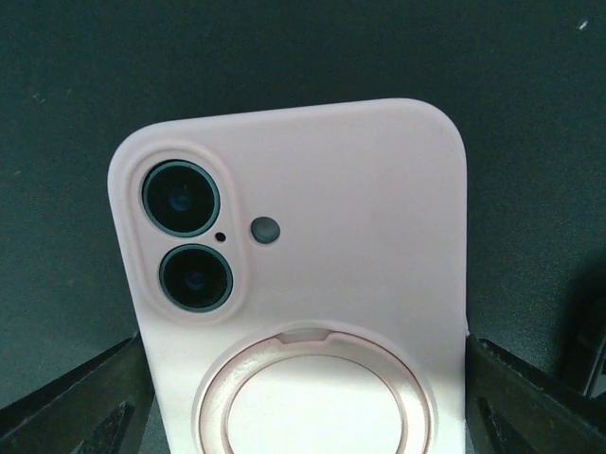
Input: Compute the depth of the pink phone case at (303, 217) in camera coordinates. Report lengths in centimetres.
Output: 7.6 cm
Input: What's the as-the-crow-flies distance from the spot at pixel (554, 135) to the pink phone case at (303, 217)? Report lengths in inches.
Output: 2.4 in
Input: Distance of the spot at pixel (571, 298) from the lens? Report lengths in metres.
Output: 0.094 m
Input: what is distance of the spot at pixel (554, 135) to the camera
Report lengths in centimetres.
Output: 8.4 cm
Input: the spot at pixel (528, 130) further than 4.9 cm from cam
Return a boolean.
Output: true
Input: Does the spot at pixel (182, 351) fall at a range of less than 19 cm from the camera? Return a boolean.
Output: true
